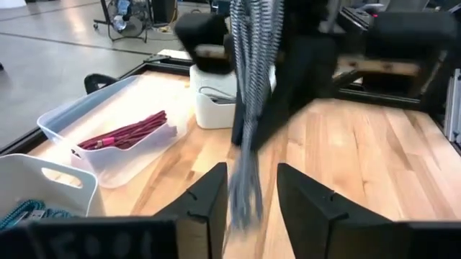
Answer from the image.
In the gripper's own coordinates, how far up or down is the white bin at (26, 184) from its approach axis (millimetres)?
103 mm down
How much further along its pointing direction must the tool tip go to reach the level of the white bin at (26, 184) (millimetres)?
around 147 mm
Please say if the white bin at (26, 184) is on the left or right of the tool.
left
